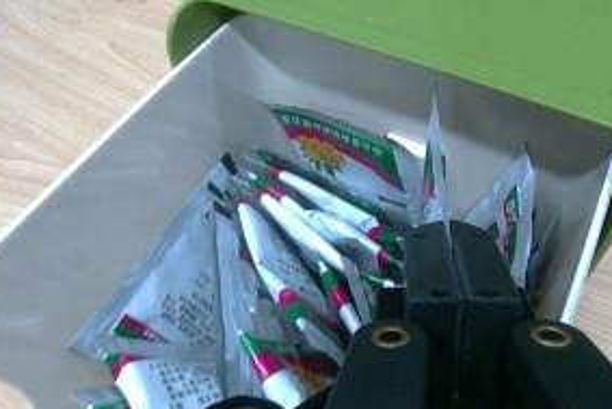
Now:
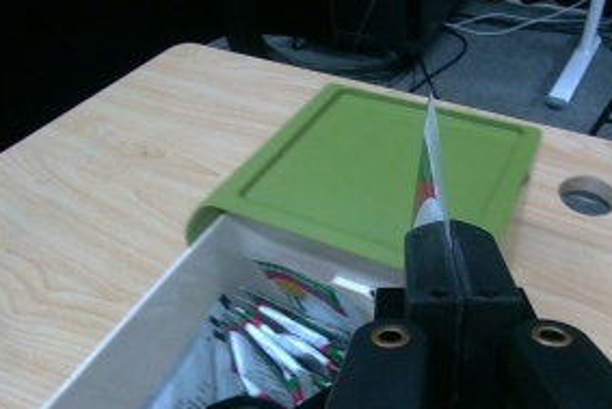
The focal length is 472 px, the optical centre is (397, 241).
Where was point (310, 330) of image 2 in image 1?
[353, 206]
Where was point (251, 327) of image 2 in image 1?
[269, 201]
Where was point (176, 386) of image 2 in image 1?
[162, 277]
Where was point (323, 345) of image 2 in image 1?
[372, 228]
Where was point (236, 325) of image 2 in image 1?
[247, 197]
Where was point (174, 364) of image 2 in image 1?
[158, 246]
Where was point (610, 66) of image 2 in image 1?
out of view
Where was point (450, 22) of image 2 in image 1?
out of view
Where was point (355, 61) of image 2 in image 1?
out of view
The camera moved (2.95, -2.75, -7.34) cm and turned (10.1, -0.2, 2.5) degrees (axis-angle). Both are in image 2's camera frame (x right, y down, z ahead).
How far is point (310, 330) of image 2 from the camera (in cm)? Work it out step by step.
Match in image 1: (353, 206)
Lens distortion: small
With the camera's turn undone = (353, 206) rotated by (-10.1, 0.2, -2.5) degrees = (355, 291)
Disparity in x = 355 - 310 = 45 px
Pixels from centre = 355 - 397 = -42 px
Depth = (focal length × move right - pixels from centre × move ahead) / disparity = (472 × 2.95 - (-42) × (-7.34)) / 45 = (1392.4 - 308.28) / 45 = 1084.12 / 45 = 24.1 cm
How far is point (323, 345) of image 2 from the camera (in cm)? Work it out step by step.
Match in image 1: (372, 228)
Lens distortion: small
With the camera's turn undone = (372, 228) rotated by (-10.1, 0.2, -2.5) degrees = (375, 313)
Disparity in x = 375 - 323 = 52 px
Pixels from centre = 375 - 397 = -22 px
Depth = (focal length × move right - pixels from centre × move ahead) / disparity = (472 × 2.95 - (-22) × (-7.34)) / 52 = (1392.4 - 161.48) / 52 = 1230.92 / 52 = 23.7 cm
